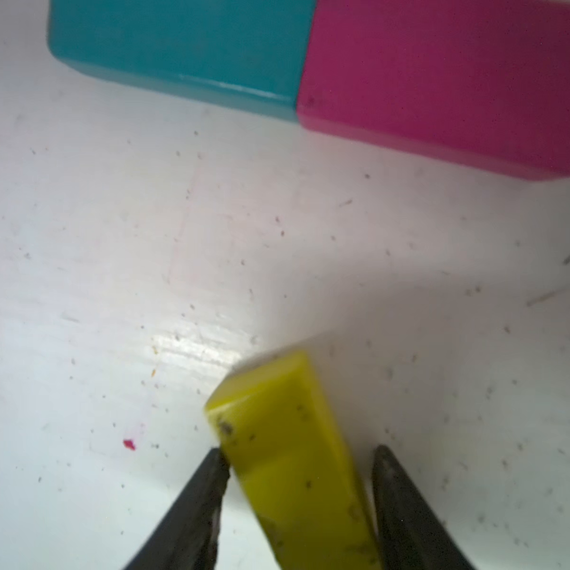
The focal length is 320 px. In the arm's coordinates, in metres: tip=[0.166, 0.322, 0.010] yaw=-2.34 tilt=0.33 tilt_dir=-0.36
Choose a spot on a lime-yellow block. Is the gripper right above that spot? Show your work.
Lime-yellow block: pixel (280, 419)
Going straight down, the gripper lands at: (292, 465)
Gap right in the picture ≈ -0.002 m
Gap up in the picture ≈ 0.022 m
Picture right, in the arm's axes = (cos(yaw), sin(yaw)) = (cos(-2.34), sin(-2.34)) = (-0.696, -0.718)
Picture up, in the arm's axes = (-sin(yaw), cos(yaw)) = (0.718, -0.696)
Move = gap right × picture right + gap up × picture up = -0.002 × (-0.696, -0.718) + 0.022 × (0.718, -0.696) = (0.017, -0.014) m
New position = tip + move = (0.166, 0.322) + (0.017, -0.014) = (0.183, 0.308) m
Distance to move = √(0.017² + (-0.014)²) = 0.022 m
Lined up (within 0.02 m)? 0.022 ≥ 0.02, so no
